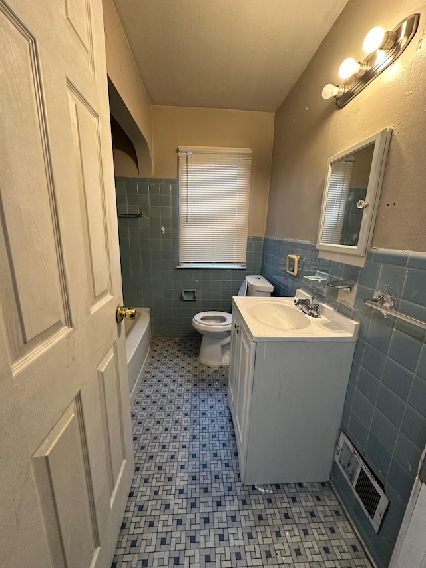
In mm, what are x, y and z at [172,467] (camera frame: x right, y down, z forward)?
(-231, 1038, 1269)

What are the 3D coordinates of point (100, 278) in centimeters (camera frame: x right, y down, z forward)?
(-38, -2, 75)

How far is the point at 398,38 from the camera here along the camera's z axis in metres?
0.83

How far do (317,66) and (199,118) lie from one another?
3.77ft

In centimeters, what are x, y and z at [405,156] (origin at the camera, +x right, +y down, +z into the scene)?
(71, -47, 83)

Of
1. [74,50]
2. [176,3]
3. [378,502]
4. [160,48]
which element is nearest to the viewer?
[74,50]

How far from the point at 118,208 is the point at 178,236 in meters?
0.69

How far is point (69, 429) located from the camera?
57cm

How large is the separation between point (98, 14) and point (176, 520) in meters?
1.99

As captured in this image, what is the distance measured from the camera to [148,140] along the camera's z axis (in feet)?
6.91

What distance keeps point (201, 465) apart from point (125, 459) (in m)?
0.47

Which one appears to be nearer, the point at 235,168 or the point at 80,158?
the point at 80,158

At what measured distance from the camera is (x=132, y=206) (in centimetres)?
239

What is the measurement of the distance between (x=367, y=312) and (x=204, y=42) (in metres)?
1.89

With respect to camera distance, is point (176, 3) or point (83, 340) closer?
point (83, 340)

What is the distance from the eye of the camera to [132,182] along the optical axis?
2.34m

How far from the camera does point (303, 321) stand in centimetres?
129

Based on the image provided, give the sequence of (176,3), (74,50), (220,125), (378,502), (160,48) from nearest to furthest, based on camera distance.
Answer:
(74,50) → (378,502) → (176,3) → (160,48) → (220,125)

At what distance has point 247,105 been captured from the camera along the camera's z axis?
2.13 metres

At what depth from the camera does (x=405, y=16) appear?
820 mm

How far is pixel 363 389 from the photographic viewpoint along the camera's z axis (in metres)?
0.99

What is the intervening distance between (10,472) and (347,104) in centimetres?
176

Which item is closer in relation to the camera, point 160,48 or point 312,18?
point 312,18
